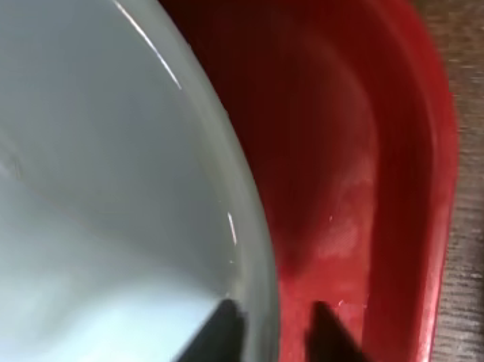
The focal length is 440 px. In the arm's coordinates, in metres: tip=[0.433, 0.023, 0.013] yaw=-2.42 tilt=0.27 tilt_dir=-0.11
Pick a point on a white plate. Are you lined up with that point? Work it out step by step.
White plate: pixel (53, 225)
Going straight down, the gripper lands at: (270, 322)
Gap right in the image ~ -0.058 m
Gap up in the image ~ 0.015 m
Image right, in the arm's axes = (cos(yaw), sin(yaw)) = (cos(-2.42), sin(-2.42)) = (-0.751, -0.661)
Image up, in the arm's axes = (-sin(yaw), cos(yaw)) = (0.661, -0.751)
Move = gap right * image right + gap up * image up = -0.058 * (-0.751, -0.661) + 0.015 * (0.661, -0.751) = (0.053, 0.027) m
Goal = tip + move = (0.433, 0.023) + (0.053, 0.027) = (0.486, 0.050) m
Length of the move = sqrt(0.053**2 + 0.027**2) = 0.059 m
Lined up (within 0.02 m)? 0.059 >= 0.02, so no
